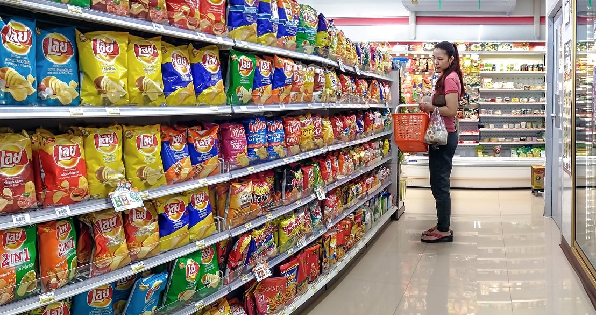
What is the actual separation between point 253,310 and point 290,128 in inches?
46.7

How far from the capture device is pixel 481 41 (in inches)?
360

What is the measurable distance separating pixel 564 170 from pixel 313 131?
2906 millimetres

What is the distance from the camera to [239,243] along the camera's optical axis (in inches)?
104

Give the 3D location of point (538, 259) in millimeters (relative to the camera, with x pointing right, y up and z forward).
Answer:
(2279, -963, 4488)

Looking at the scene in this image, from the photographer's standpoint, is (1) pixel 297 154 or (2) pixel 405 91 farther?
(2) pixel 405 91

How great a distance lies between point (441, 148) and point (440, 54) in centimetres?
94

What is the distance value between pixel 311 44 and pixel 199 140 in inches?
54.5

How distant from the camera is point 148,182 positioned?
82.7 inches

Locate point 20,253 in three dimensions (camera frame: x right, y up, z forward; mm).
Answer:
(-989, -343, 1690)

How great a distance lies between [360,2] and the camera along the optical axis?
1027cm

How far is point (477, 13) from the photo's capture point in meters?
9.72

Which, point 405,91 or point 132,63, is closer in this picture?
point 132,63

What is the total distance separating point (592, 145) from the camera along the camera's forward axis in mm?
3605

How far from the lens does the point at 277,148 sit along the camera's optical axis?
3.02 m

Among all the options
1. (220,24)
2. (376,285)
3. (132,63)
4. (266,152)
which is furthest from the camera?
(376,285)

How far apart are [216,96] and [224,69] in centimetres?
42

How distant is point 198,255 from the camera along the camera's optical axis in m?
2.38

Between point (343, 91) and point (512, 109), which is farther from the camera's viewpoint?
point (512, 109)

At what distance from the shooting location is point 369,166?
5008 millimetres

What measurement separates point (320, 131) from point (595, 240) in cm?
220

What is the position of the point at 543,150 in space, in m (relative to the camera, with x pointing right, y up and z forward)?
(4.61, 0.13, 8.92)

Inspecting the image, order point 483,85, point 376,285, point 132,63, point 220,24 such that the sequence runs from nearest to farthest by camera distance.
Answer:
1. point 132,63
2. point 220,24
3. point 376,285
4. point 483,85
